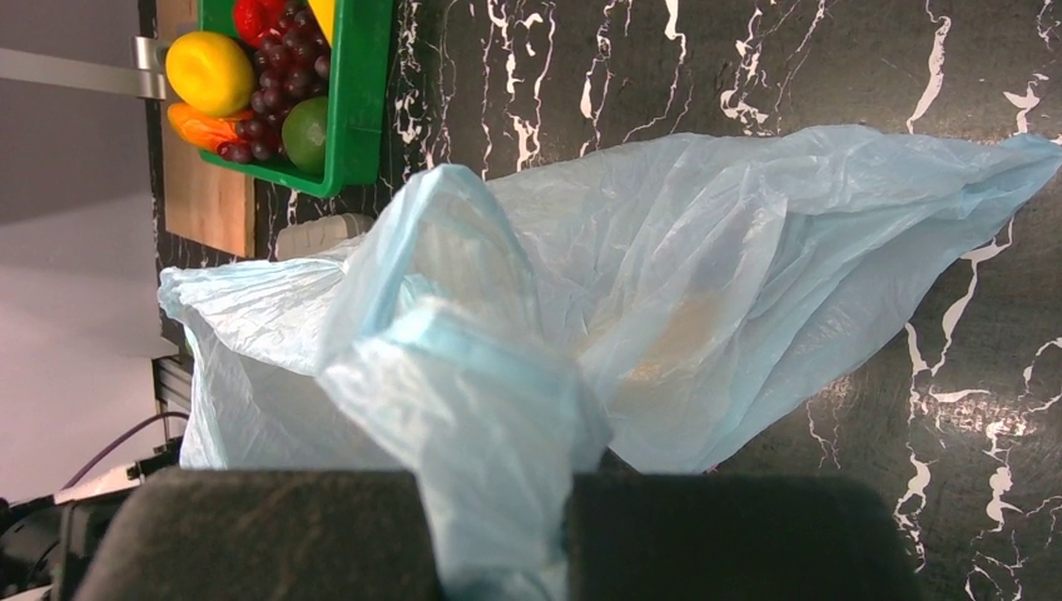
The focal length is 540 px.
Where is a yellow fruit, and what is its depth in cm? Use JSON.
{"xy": [208, 65], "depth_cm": 48.5}
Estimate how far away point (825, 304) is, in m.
0.26
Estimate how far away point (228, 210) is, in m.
0.67
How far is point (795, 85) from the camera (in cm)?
30.4
